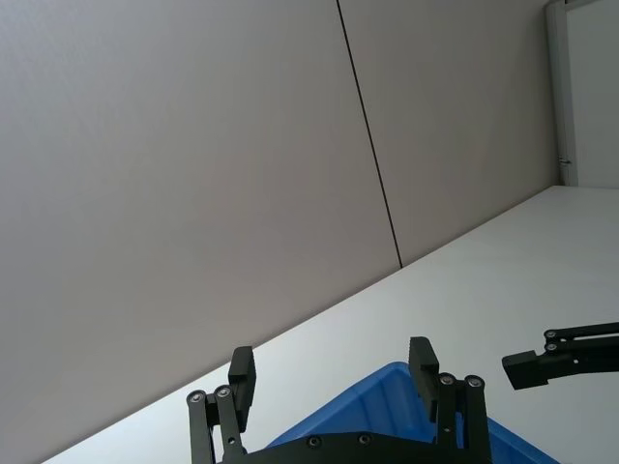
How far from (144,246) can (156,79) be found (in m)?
0.20

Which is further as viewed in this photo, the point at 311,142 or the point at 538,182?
the point at 538,182

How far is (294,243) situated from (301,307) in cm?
10.5

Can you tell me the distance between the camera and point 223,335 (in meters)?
0.54

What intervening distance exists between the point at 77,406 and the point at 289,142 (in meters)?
0.43

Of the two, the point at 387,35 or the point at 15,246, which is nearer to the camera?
the point at 15,246

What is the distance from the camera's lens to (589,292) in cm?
46.4

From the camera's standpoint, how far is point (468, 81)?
26.01 inches

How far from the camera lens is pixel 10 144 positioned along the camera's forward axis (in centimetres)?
40.0

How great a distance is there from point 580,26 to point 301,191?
574 millimetres

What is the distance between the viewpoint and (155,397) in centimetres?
50.8

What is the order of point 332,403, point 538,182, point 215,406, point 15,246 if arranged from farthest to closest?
point 538,182 → point 15,246 → point 332,403 → point 215,406

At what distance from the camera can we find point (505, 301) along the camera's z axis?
19.42 inches

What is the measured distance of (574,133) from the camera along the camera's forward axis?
2.369 feet

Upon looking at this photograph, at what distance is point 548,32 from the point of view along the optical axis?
27.84 inches

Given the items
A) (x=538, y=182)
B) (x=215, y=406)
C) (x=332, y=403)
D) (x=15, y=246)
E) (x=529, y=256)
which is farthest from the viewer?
(x=538, y=182)

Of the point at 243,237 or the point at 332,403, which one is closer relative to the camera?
the point at 332,403

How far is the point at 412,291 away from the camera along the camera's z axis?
22.75 inches

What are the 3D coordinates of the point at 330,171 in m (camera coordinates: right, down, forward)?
(0.029, -0.083, 0.577)

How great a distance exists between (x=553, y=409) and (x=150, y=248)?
18.15 inches

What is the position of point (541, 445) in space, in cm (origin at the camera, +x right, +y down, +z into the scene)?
(18.8, 17.9, 30.8)

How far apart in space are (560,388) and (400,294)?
253 mm

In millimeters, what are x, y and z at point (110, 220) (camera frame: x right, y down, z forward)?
(-240, -6, 454)
